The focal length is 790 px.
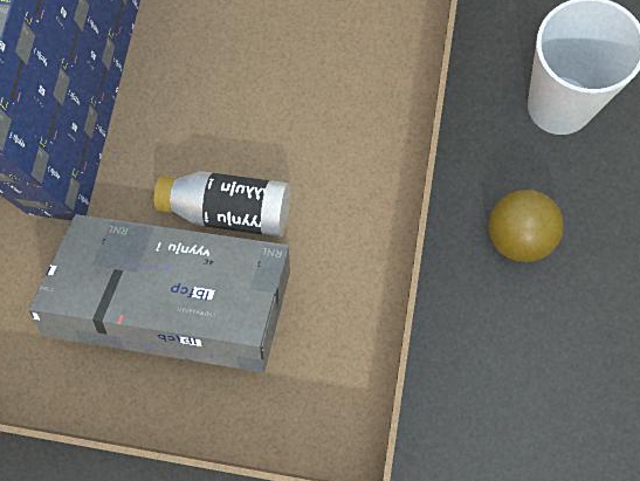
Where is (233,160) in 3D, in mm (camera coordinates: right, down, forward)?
(-75, -69, 683)

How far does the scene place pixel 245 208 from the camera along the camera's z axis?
625 millimetres

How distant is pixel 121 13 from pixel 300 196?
226 mm

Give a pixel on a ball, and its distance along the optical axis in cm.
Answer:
(525, 226), 59.6 cm

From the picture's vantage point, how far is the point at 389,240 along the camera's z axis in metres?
0.654

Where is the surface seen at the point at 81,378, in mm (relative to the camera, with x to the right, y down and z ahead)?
(-195, 113, 640)

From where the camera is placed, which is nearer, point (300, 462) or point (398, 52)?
point (300, 462)

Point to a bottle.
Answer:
(226,201)

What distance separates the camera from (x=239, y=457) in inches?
24.19

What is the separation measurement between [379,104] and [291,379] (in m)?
0.248

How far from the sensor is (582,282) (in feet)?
2.089

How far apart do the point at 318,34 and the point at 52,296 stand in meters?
0.326

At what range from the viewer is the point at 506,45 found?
0.699 meters

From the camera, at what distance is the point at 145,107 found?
2.306 ft

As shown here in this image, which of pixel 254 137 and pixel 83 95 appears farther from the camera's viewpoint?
pixel 254 137

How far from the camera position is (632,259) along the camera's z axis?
2.097 ft

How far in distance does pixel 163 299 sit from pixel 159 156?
0.508ft

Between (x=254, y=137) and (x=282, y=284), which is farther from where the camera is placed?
(x=254, y=137)

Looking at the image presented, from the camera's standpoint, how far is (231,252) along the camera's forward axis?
2.031 ft

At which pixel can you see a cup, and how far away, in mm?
(582, 60), 655 mm

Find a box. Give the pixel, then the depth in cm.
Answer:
(164,291), 59.5 cm
